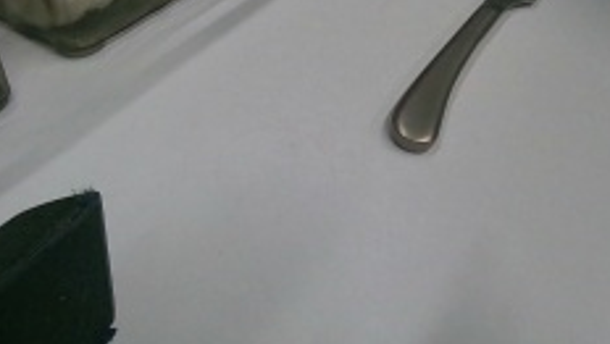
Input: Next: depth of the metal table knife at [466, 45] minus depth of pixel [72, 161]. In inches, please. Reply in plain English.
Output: The depth offset of the metal table knife at [466, 45] relative to pixel [72, 161] is 2.5 in.
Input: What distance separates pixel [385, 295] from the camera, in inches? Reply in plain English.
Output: Seen from the camera, pixel [385, 295] lies at a depth of 6.5 in.
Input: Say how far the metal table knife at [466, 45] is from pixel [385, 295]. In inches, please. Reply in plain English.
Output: The distance from the metal table knife at [466, 45] to pixel [385, 295] is 5.4 in.
